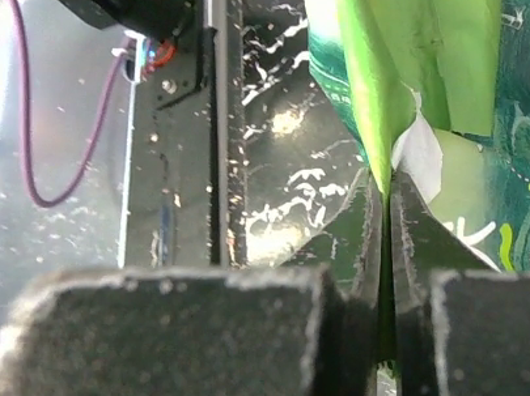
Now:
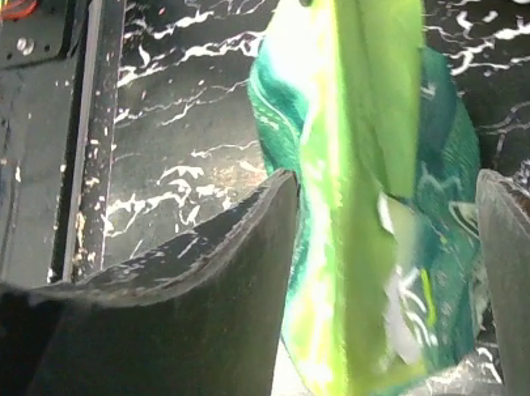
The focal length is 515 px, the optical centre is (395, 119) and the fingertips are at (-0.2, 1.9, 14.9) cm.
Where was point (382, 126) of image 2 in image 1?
[445, 53]
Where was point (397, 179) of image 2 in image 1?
[464, 113]
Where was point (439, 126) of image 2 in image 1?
out of view
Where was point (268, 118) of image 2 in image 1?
[338, 93]
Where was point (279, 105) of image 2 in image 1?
[339, 72]
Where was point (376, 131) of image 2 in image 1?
[437, 59]
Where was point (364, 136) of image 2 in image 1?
[420, 65]
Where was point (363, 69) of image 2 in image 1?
out of view
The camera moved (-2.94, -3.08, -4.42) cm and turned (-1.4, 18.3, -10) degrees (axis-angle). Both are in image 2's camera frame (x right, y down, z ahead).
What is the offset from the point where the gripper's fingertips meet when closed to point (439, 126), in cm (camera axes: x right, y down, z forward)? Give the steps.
In image 1: out of view, so can't triangulate
Depth ≈ 27.8 cm
Right of the camera = (x − centre x) × depth ÷ focal length = (439 − 395) × 27.8 ÷ 515 = 2.4 cm
Down from the camera = (y − centre y) × depth ÷ focal length = (126 − 119) × 27.8 ÷ 515 = 0.4 cm
Offset = (right, down, depth) − fingertips = (2.4, 0.4, 27.8) − (-0.2, 1.9, 14.9) = (2.6, -1.5, 12.9) cm
Would closing now pinch that exact spot? no
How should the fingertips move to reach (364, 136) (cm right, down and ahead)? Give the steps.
In image 1: (420, 65)
Lens distortion: small
With the camera's turn undone = (420, 65) rotated by (1.4, -18.3, 10) degrees = (263, 41)
Parallax in x = 263 − 364 = -101 px
Pixels from centre = 263 − 395 = -132 px
Depth = (focal length × move right − pixels from centre × move ahead) ÷ parallax = (515 × (-2.94) − (-132) × (-4.42)) ÷ (-101) = (-1514.1 − 583.44) ÷ (-101) = -2097.54 ÷ (-101) = 20.8 cm
Right of the camera = (x − centre x) × depth ÷ focal length = (364 − 395) × 20.8 ÷ 515 = -1.3 cm
Down from the camera = (y − centre y) × depth ÷ focal length = (136 − 119) × 20.8 ÷ 515 = 0.7 cm
Offset = (right, down, depth) − fingertips = (-1.3, 0.7, 20.8) − (-0.2, 1.9, 14.9) = (-1.1, -1.2, 5.9) cm
Would closing now pinch that exact spot? no
